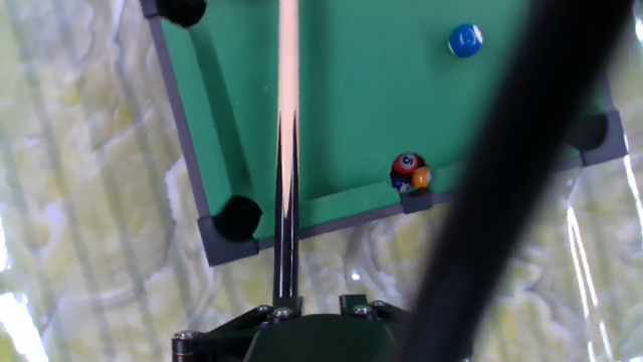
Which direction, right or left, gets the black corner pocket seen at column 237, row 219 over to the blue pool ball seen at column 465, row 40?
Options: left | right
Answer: right
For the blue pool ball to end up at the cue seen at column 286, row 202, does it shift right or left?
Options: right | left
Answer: left
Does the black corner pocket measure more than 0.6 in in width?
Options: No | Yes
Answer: Yes
